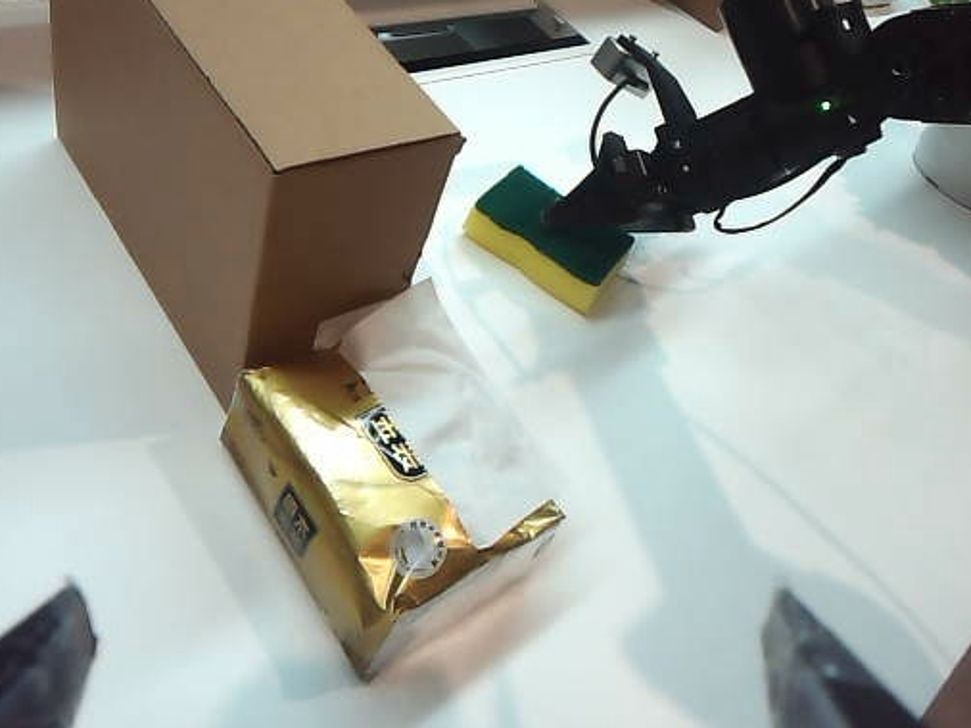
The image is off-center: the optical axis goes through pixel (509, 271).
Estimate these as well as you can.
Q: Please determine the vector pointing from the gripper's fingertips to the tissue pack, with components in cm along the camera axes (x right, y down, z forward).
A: (-3.9, 8.3, 26.1)
